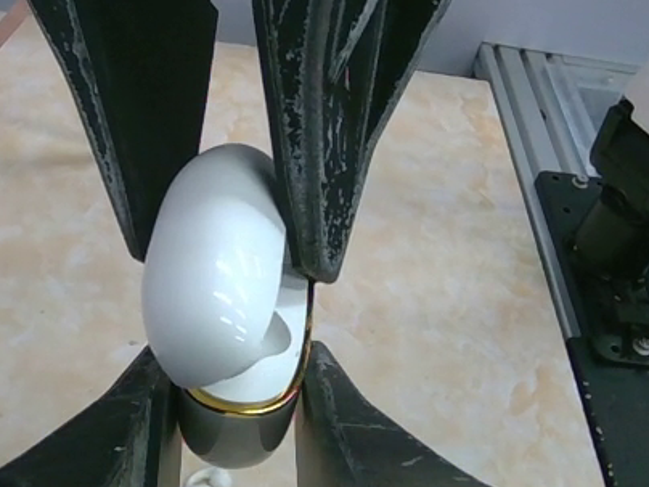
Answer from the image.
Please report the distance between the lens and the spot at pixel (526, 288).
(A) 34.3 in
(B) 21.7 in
(B) 21.7 in
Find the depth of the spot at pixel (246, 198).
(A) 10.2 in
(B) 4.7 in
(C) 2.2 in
(B) 4.7 in
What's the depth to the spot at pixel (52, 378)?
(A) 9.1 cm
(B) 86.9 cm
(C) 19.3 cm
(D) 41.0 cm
(D) 41.0 cm
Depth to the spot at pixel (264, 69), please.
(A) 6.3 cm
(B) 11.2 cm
(B) 11.2 cm
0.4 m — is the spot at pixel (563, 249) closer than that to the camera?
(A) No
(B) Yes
(A) No
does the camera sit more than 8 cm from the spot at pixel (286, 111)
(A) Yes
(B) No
(A) Yes
